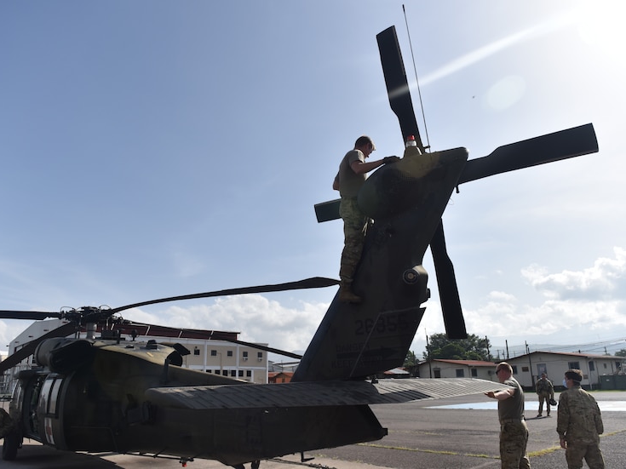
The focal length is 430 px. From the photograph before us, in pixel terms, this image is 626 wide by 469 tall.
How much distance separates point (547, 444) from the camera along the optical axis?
34.3ft

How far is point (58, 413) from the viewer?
761 cm

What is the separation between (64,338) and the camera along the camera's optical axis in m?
8.58

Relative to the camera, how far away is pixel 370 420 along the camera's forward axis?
519cm

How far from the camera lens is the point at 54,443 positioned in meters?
7.76

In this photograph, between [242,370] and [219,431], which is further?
[242,370]

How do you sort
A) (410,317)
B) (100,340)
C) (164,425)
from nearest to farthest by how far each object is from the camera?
1. (410,317)
2. (164,425)
3. (100,340)

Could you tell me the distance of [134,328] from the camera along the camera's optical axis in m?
10.3

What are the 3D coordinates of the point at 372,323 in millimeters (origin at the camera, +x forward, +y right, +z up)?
(5017, 690, -1037)

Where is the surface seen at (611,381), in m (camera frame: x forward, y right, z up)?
(48.25, 32.65, -16.15)

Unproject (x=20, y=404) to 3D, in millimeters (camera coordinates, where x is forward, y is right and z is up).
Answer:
(9552, -6638, -3861)

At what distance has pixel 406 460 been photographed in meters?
9.15

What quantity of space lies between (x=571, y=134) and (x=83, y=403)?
8.25 metres

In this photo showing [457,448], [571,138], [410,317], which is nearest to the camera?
[571,138]

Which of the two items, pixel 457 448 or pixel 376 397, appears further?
pixel 457 448

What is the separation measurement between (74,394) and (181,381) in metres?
2.15

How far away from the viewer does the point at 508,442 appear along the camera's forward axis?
234 inches

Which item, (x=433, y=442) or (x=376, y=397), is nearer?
(x=376, y=397)

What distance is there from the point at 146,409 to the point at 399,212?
16.6 feet

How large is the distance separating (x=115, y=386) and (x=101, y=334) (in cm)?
169

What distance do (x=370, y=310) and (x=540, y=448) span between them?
7647 millimetres

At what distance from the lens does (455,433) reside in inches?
522

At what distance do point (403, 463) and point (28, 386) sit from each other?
834cm
